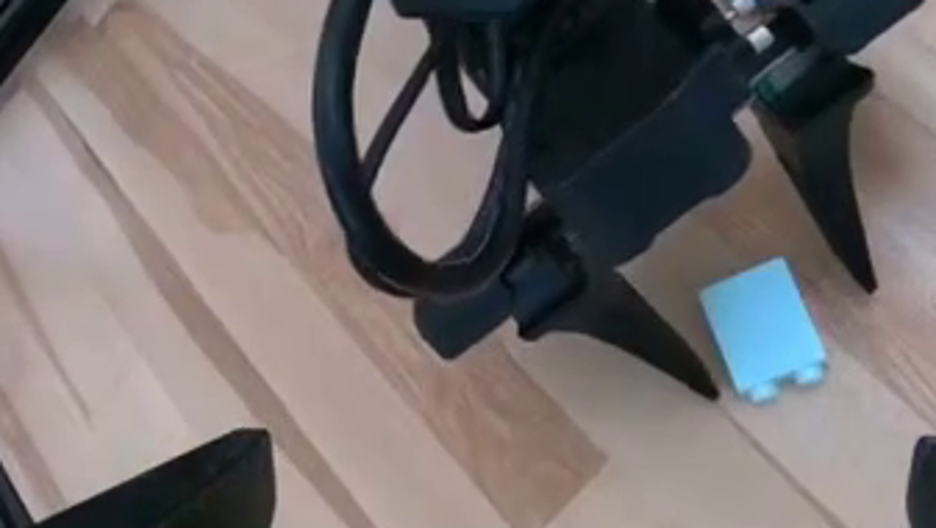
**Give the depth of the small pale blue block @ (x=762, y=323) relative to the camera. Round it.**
0.31 meters.

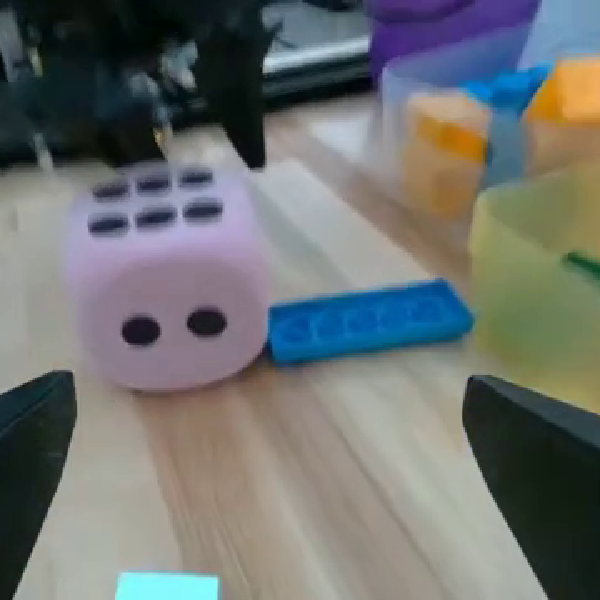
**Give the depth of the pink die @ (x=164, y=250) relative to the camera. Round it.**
0.21 meters.

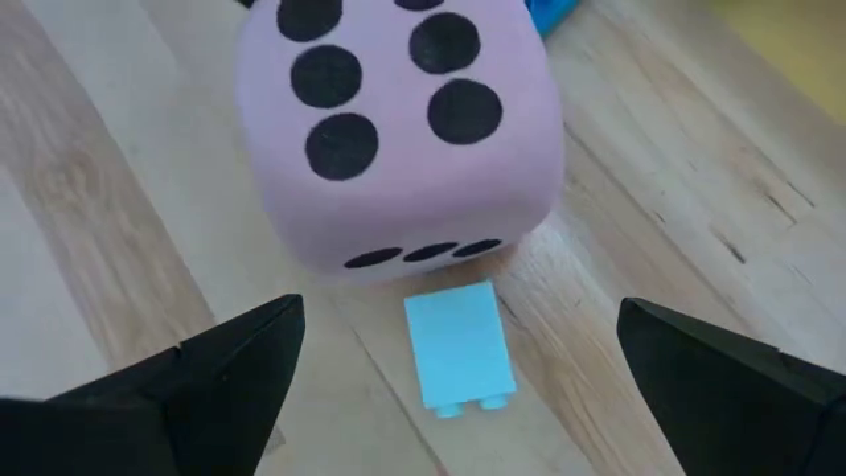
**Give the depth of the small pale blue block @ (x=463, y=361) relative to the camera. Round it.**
0.15 meters.

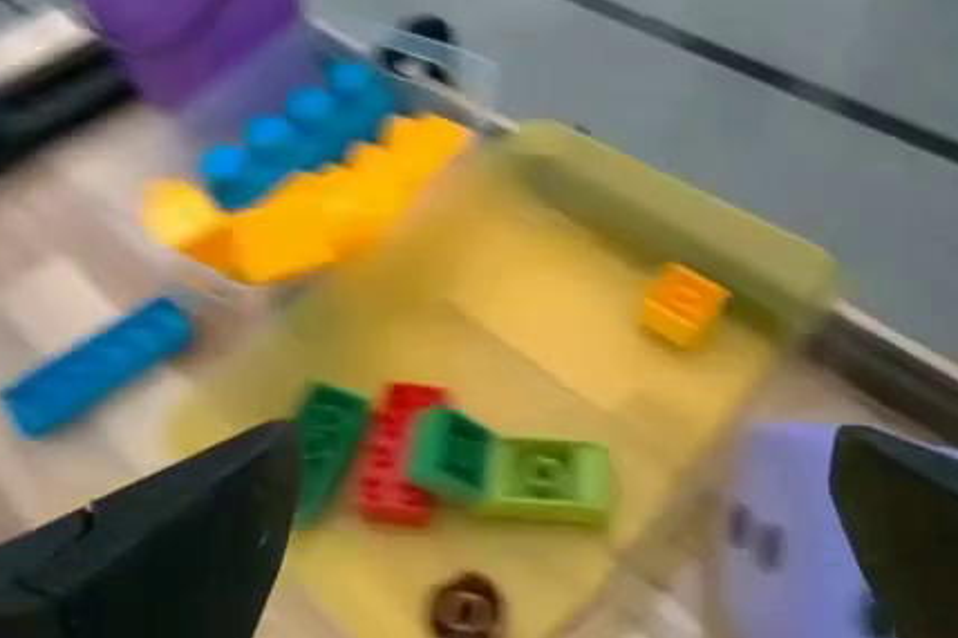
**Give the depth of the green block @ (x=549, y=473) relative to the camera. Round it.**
0.33 meters.

